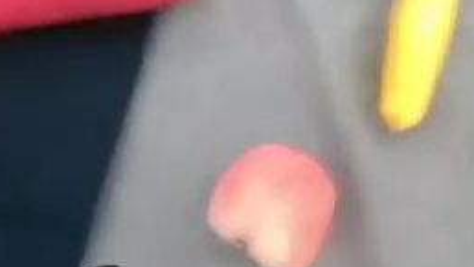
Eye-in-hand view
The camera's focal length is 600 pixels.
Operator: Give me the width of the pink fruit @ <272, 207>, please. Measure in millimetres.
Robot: 32 mm.
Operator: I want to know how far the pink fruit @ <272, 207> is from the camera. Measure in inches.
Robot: 5.9 in.
